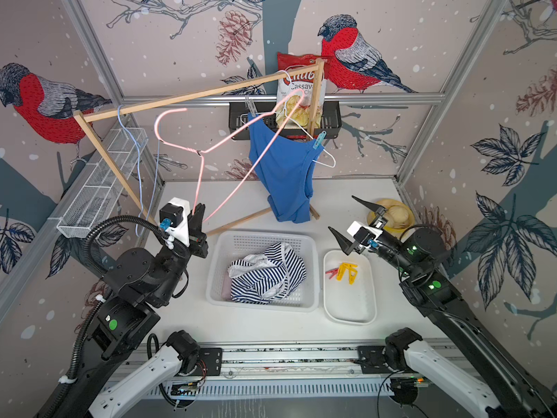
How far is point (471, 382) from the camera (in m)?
0.511
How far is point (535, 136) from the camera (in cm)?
64.4
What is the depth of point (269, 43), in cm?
84.3
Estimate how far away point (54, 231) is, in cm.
62.6
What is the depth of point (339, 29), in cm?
80.5
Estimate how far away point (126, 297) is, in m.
0.377
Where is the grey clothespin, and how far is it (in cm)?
(253, 111), 81.7 cm
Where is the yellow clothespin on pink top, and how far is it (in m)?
(352, 272), 0.934 m
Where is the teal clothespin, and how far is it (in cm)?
(319, 138), 70.9 cm
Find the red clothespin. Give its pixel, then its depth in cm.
(333, 272), 92.2 cm
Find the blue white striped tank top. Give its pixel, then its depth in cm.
(272, 275), 77.7 cm
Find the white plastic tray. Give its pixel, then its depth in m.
(355, 303), 0.864 m
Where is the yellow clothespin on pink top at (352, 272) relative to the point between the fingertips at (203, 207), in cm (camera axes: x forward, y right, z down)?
37.7, 45.6, 24.9
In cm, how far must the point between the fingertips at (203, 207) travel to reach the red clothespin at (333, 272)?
58.2
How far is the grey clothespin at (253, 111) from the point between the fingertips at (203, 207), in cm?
41.0
